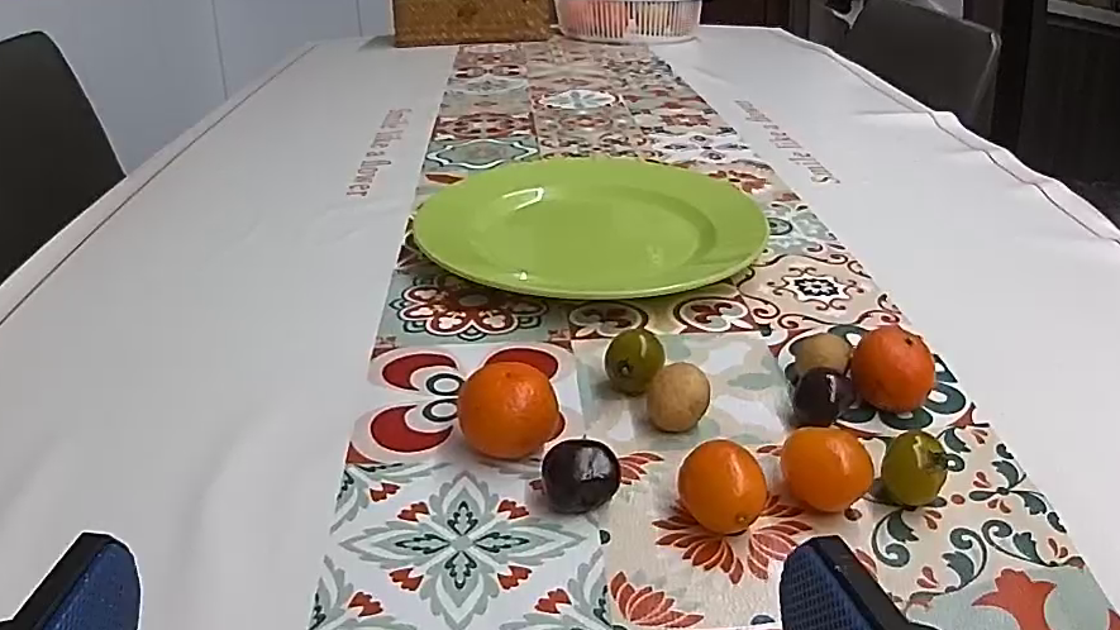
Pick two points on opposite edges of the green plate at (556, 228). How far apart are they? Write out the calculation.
Physical size ≈ 21.6 cm
Edge pixels: (414, 228), (767, 228)
Size in the image = 767 − 414 = 353 px
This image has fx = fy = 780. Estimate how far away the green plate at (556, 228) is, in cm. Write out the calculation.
Depth = focal length × physical size / size in the image = 780 × 21.6 / 353 = 47.7 cm
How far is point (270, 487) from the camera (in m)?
0.30
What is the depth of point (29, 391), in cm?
37.5
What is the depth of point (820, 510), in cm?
26.4
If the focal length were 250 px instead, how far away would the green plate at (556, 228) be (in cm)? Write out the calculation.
Depth = focal length × physical size / size in the image = 250 × 21.6 / 353 = 15.3 cm
